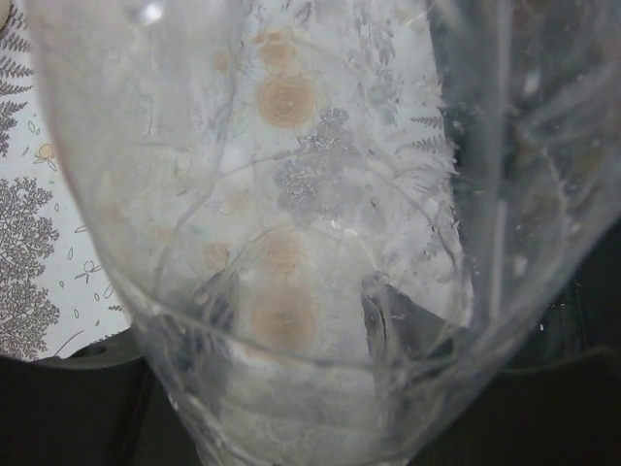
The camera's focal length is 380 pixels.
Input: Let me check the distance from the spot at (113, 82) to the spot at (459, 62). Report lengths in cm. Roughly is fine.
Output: Around 26 centimeters, point to point.
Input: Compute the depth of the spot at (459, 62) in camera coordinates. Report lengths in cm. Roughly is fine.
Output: Estimated at 29 centimeters.
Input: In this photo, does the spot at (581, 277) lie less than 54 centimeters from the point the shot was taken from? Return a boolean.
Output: True
